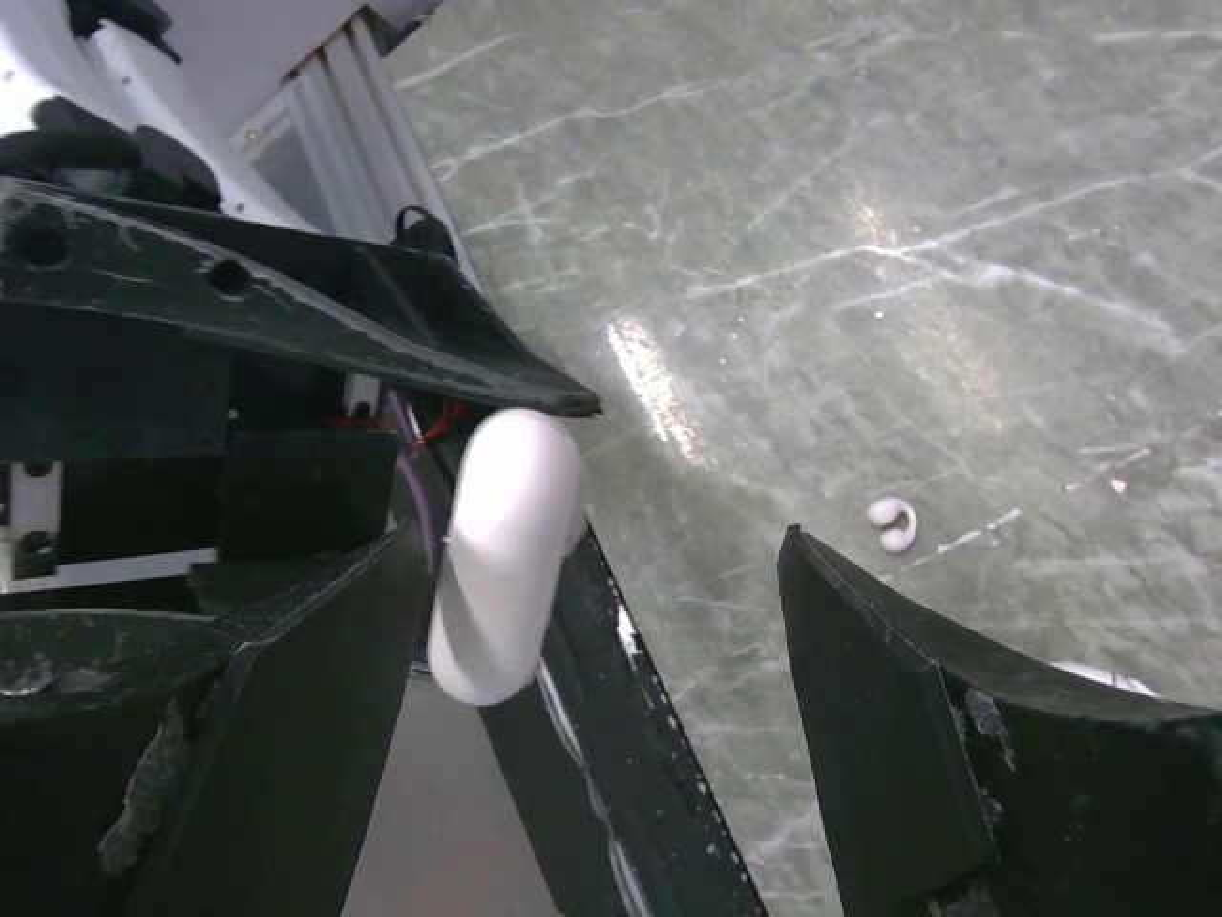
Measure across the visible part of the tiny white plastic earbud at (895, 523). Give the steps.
True span ~ 2.7 cm
Endpoints: (883, 499), (907, 547)
Span in pixels = sqrt((907 - 883)**2 + (547 - 499)**2) = 54 px
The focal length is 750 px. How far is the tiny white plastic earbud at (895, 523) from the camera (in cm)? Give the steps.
Distance = focal length * true span / span in pixels = 750 * 2.7 / 54 = 37.5 cm
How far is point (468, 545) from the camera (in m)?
0.16
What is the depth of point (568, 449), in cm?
15.8
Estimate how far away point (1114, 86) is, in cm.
37.7
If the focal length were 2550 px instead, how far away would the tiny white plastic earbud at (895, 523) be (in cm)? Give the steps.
Distance = focal length * true span / span in pixels = 2550 * 2.7 / 54 = 127.5 cm
